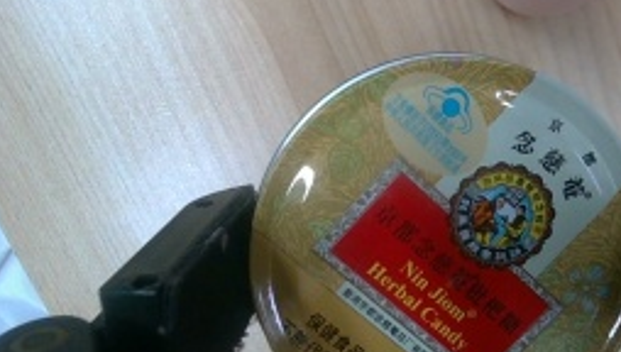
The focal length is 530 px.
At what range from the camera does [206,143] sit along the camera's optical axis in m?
0.203

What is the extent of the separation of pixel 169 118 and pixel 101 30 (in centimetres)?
3.7

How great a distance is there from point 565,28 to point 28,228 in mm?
213

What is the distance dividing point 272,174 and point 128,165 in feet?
0.435

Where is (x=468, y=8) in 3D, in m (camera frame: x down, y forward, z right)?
(-0.062, 0.193, 0.058)

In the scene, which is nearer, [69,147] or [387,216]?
[387,216]

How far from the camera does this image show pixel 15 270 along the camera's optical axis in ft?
0.849

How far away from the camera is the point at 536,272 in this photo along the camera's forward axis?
0.264ft

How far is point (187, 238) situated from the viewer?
0.080 m

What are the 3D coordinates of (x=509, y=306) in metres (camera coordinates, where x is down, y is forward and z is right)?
(0.021, 0.081, 0.032)

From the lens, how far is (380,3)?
0.637 feet

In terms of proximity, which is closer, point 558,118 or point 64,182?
point 558,118

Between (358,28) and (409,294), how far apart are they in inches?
5.27

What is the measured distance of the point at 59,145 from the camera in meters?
0.205

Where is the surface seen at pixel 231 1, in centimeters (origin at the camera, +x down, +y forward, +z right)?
(-6.2, 19.7, -2.7)

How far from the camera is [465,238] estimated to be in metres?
0.081

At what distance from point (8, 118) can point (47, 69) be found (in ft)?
0.074

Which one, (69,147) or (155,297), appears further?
(69,147)

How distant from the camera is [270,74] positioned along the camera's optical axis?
19.9 centimetres

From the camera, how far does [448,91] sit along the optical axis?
0.260 feet

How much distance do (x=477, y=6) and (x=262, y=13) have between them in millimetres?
79
